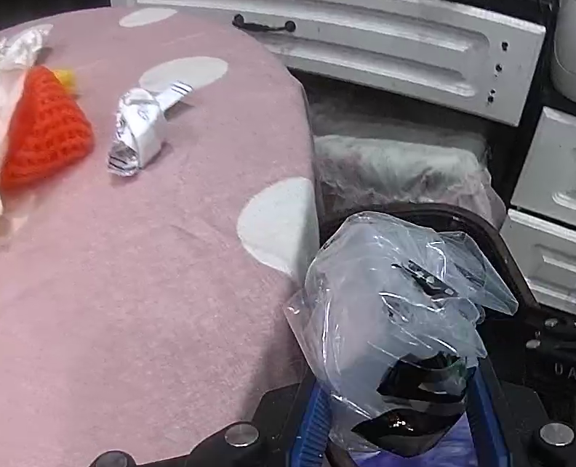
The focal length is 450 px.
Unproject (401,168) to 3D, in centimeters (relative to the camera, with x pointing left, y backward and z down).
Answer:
(-16.6, -64.4, -9.7)

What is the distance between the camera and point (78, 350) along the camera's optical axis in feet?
0.528

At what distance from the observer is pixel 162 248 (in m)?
0.198

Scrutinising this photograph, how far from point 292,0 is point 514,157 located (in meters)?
0.403

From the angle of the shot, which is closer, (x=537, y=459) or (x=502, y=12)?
(x=537, y=459)

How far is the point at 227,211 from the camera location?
0.703 feet

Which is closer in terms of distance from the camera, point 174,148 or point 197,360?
point 197,360

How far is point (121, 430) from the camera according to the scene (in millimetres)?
137

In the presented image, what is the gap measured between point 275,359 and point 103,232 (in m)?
0.109

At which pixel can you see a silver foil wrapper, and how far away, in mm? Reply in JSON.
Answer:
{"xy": [138, 122], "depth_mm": 229}

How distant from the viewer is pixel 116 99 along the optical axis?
31.1 centimetres

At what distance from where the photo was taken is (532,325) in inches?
8.77

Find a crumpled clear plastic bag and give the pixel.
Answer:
[393,311]

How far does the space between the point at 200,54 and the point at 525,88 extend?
0.403 meters

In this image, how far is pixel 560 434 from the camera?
64 millimetres

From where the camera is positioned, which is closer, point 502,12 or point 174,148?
point 174,148

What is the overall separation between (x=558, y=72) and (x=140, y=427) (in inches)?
22.80

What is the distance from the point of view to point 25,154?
222mm

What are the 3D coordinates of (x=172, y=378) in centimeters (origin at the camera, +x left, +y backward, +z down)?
(4.4, -15.2, 5.1)
